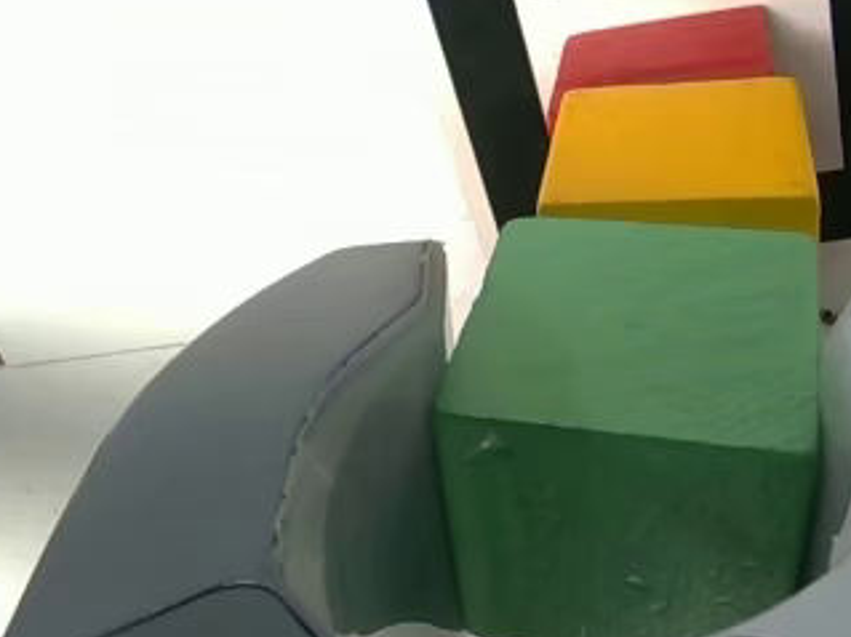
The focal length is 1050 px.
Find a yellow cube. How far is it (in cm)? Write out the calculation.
Position in the image: (681, 150)
Opposite edges: (552, 137), (813, 158)
Apparent size = √((813 - 552)² + (158 - 137)²) = 262 px
Real size ≈ 4.1 cm
Distance = focal length · real size / apparent size = 1050 · 4.1 / 262 = 16.4 cm
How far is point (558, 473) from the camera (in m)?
0.106
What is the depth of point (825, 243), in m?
0.239
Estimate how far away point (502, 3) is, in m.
0.218
